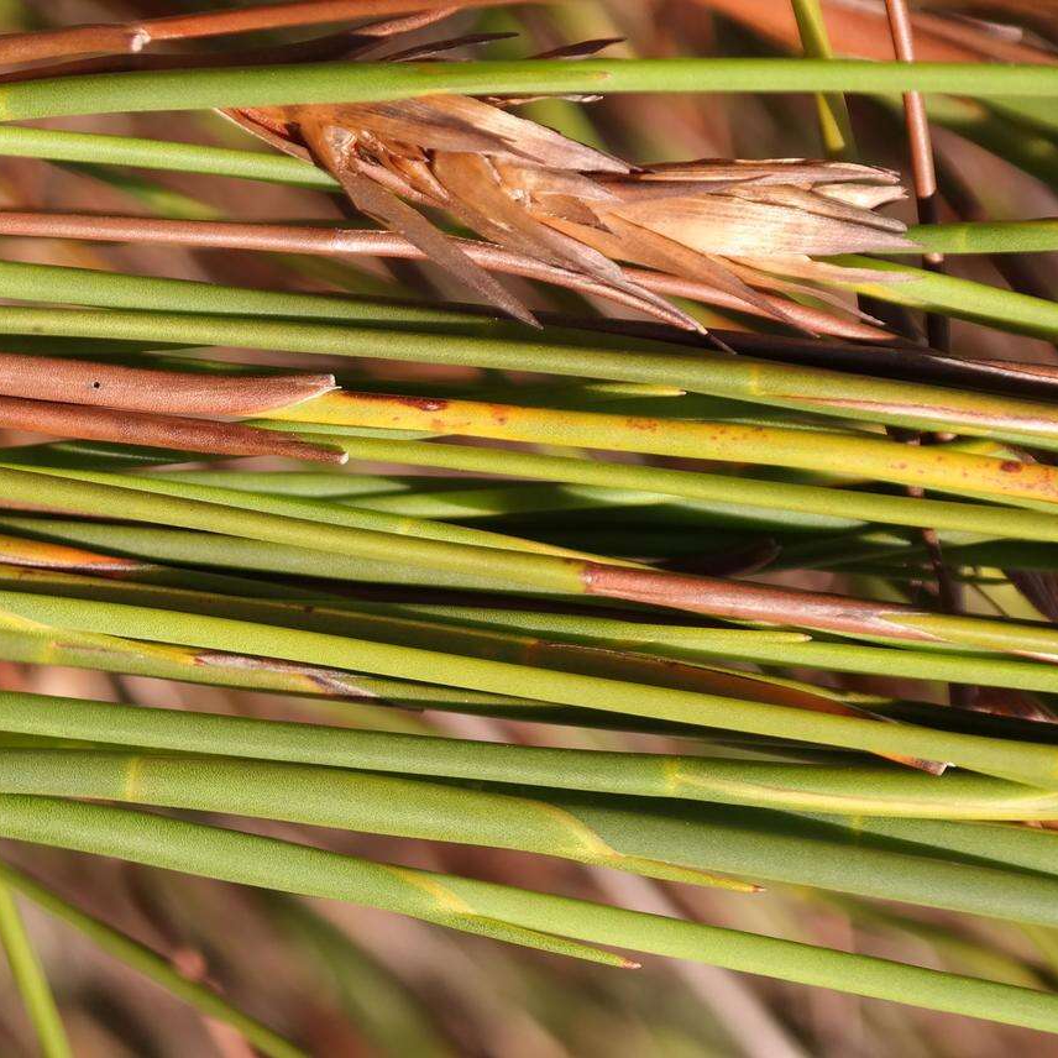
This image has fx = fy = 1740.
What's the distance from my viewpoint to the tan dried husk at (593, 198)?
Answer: 11 centimeters
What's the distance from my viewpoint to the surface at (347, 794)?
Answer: 12 centimeters
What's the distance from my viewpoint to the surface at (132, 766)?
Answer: 12 centimeters
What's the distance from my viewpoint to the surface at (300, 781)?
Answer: 12 centimeters
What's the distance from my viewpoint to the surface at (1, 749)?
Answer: 12 centimeters
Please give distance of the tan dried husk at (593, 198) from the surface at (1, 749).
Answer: 6 centimeters
